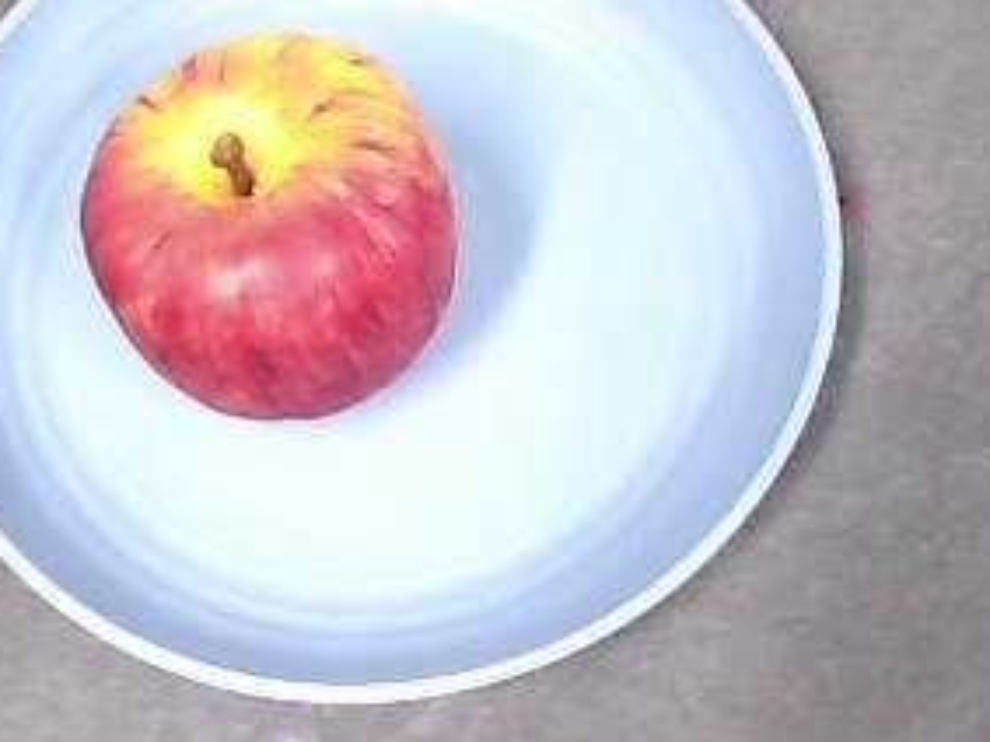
[request] For a product photo, which of the blue plate @ (606, 414) or the red apple would need the bigger light tent?
[reply] The blue plate
[request] If you resized a life-size image of the blue plate @ (606, 414) to match the actual dimensions of the red apple, would you be shrinking it?
[reply] Yes
[request] In a selfie-style mirrored version of this photo, is the red apple on the right side?
[reply] Yes
[request] Which side of the red apple do I nudge, left or right, so it ends up farther from the middle of the image?
[reply] Right
